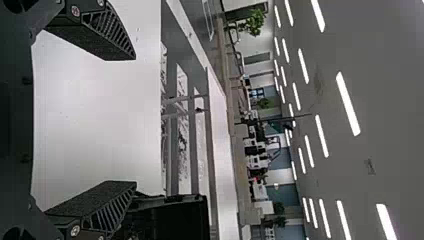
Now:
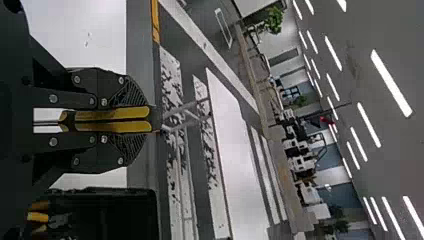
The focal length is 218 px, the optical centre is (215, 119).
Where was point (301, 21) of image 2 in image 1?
[279, 29]
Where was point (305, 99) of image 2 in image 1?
[268, 102]
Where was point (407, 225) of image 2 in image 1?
[334, 224]
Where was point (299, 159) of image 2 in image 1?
[256, 158]
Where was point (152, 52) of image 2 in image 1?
hidden
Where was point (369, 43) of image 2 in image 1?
[339, 65]
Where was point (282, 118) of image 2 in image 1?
[246, 117]
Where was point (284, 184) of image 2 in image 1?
[240, 179]
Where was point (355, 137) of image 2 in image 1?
[307, 145]
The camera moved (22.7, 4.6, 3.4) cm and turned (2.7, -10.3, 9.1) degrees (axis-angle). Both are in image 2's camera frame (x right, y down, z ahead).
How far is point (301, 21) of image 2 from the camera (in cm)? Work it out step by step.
In image 1: (279, 29)
Lens distortion: small
With the camera's turn undone = (279, 29) rotated by (-2.7, 10.3, -9.1) degrees = (307, 23)
Shift in x = 307 − 301 = 6 px, too small to triangulate
Depth by eye ≈ 789.4 cm
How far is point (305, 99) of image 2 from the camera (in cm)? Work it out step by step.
In image 1: (268, 102)
Lens distortion: small
With the camera's turn undone = (268, 102) rotated by (-2.7, 10.3, -9.1) degrees = (309, 100)
Shift in x = 309 − 305 = 4 px, too small to triangulate
Depth by eye ≈ 971.0 cm
